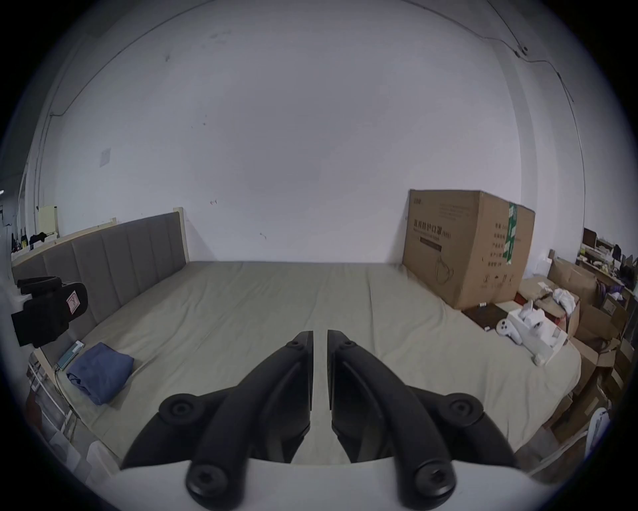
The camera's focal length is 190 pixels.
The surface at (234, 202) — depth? 1078 mm
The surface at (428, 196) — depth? 894 mm
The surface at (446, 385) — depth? 324 mm
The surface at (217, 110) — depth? 878 mm
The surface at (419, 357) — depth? 433 mm
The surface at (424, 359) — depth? 424 mm
